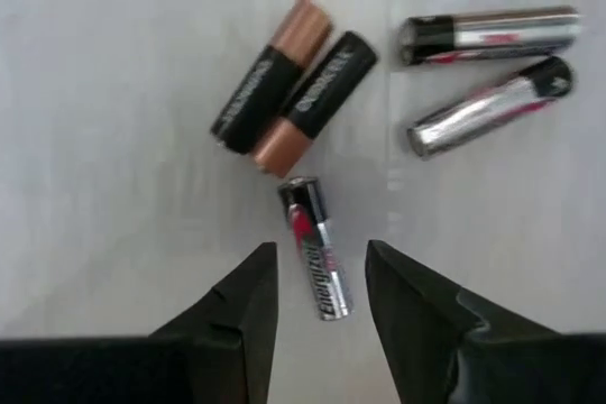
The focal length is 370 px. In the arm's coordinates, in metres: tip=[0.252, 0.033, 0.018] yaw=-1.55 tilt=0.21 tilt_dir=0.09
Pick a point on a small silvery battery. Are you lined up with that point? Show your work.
Small silvery battery: pixel (318, 263)
Spot straight below the gripper: (321, 253)
Error right in the picture ≈ -0.001 m
Error up in the picture ≈ -0.004 m
Picture right, in the arm's axes = (cos(yaw), sin(yaw)) = (cos(-1.55), sin(-1.55)) = (0.021, -1.000)
Picture up, in the arm's axes = (-sin(yaw), cos(yaw)) = (1.000, 0.021)
Move = error right × picture right + error up × picture up = -0.001 × (0.021, -1.000) + (-0.004) × (1.000, 0.021) = (-0.004, 0.001) m
Target = tip + move = (0.252, 0.033) + (-0.004, 0.001) = (0.248, 0.034) m
Length of the move = √((-0.004)² + 0.001²) = 0.004 m
Lined up (within 0.02 m)? 0.004 < 0.02, so yes
